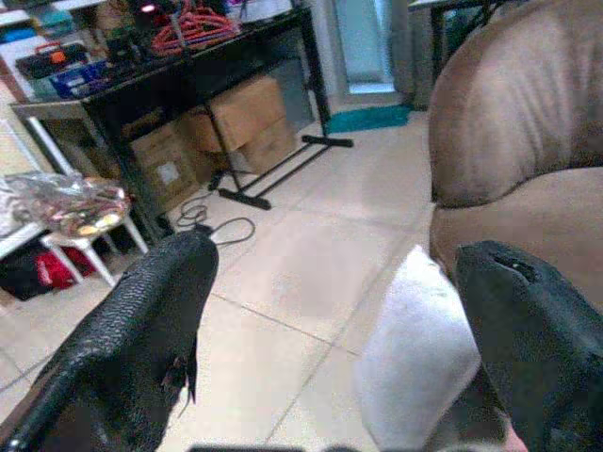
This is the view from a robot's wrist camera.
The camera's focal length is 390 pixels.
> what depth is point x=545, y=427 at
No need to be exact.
Point x=545, y=427 sits about 0.07 metres away.
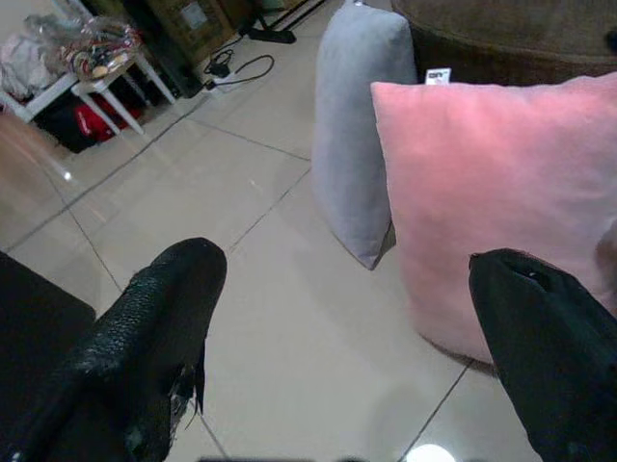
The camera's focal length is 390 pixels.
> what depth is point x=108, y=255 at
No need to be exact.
Point x=108, y=255 sits about 1.17 metres away.
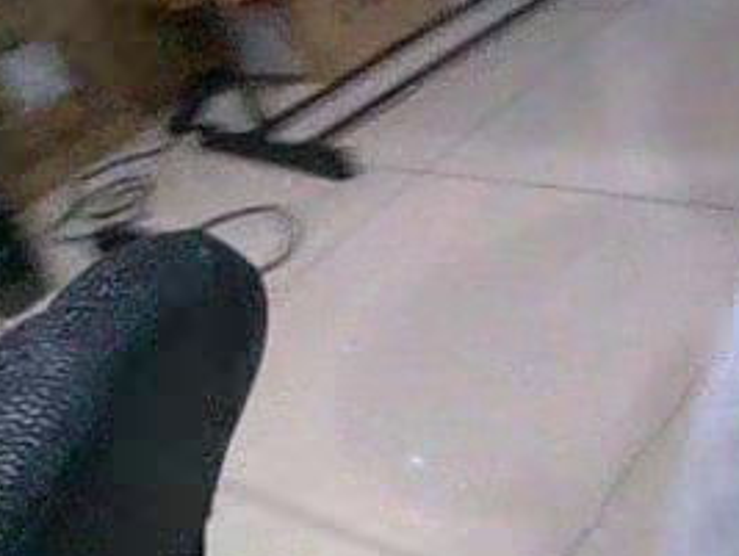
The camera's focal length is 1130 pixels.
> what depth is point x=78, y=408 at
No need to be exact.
Point x=78, y=408 sits about 0.07 metres away.
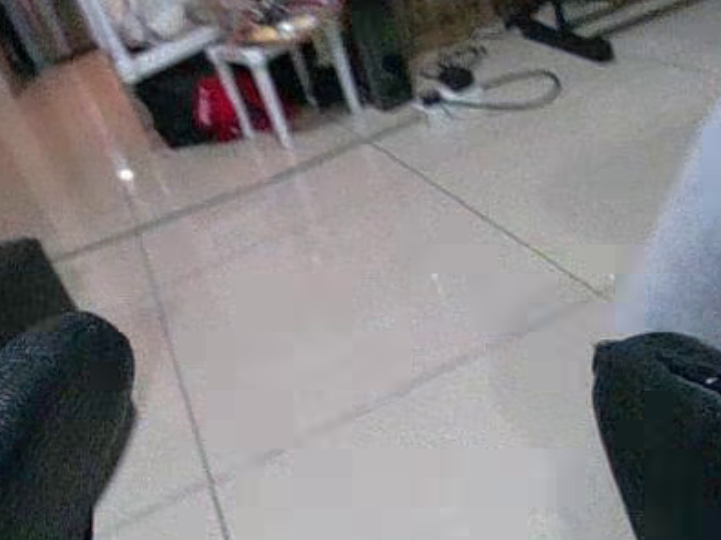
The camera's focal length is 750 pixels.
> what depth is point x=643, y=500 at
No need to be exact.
Point x=643, y=500 sits about 0.09 metres away.
